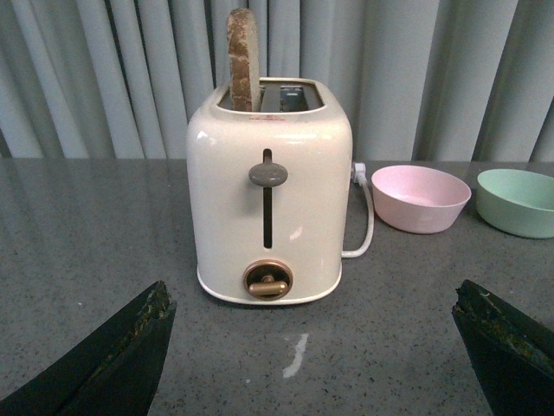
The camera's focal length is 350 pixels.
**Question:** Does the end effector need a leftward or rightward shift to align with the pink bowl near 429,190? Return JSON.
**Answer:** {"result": "right"}

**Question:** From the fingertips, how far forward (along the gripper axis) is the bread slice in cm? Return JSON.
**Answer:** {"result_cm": 23.1}

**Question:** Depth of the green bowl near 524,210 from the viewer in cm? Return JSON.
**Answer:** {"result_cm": 38.5}

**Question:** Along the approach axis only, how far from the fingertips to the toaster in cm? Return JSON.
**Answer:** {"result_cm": 11.7}

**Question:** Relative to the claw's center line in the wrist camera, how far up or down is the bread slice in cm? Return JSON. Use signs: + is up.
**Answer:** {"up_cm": 5.8}

